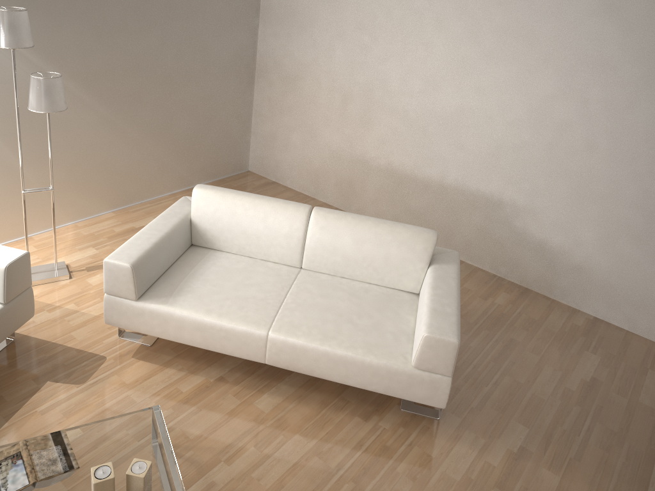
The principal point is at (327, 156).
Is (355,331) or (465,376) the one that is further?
(465,376)

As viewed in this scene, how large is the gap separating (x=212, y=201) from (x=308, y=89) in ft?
6.45

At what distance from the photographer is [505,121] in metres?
3.97

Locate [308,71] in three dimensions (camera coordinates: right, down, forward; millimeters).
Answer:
(-167, -746, 4969)

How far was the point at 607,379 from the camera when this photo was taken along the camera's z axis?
325cm

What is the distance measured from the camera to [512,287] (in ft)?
13.5

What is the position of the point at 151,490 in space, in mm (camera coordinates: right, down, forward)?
(-625, 1187, 1985)

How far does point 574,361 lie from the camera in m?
3.37

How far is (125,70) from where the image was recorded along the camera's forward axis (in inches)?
167

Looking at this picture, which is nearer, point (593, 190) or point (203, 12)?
point (593, 190)

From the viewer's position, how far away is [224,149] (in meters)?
5.34

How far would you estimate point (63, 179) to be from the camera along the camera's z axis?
4089 mm

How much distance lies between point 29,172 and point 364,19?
108 inches

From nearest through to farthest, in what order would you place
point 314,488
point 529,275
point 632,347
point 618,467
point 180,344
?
point 314,488, point 618,467, point 180,344, point 632,347, point 529,275

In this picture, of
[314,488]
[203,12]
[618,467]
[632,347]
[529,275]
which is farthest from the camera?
[203,12]

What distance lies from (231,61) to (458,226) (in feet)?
8.08

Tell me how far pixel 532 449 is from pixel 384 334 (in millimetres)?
887

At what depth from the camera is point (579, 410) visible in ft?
9.76

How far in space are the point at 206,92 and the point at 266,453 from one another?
10.5 feet

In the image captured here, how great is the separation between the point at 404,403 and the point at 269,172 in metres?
3.02

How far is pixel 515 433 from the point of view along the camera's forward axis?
2777 mm

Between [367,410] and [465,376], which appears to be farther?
[465,376]

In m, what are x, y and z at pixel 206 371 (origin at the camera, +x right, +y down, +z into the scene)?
(-0.64, 1.13, 2.94)
